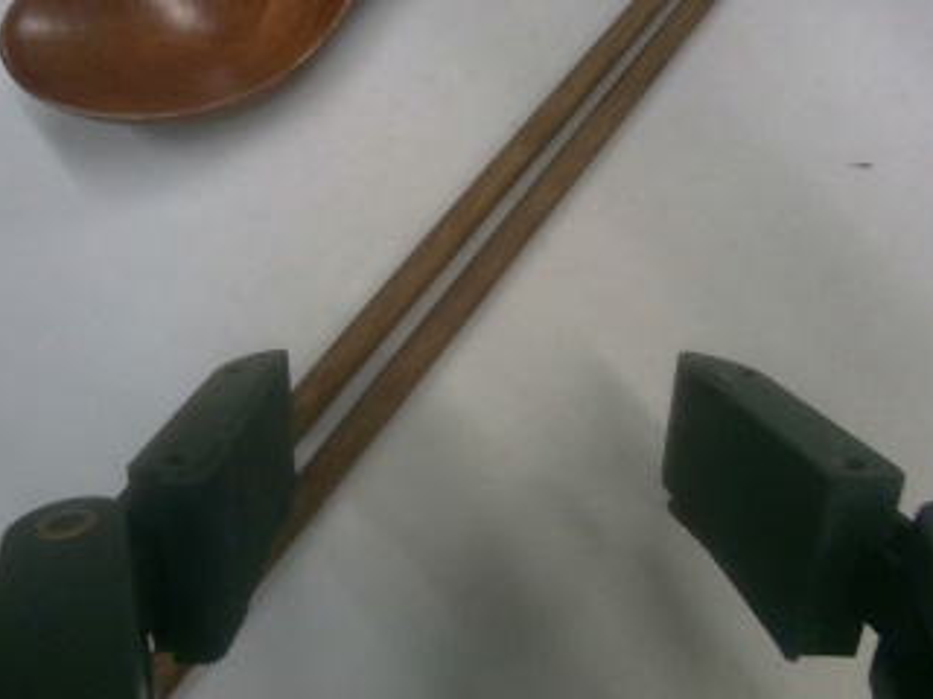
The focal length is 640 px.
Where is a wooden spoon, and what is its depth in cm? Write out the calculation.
Location: (167, 45)
Endpoints: (4, 59), (307, 59)
Size in pixels = 307 - 4 = 303 px
Physical size ~ 5.1 cm
Depth = focal length * physical size / size in pixels = 640 * 5.1 / 303 = 10.8 cm
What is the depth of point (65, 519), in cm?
6.5
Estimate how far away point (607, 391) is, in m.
0.12
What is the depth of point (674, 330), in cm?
11.8
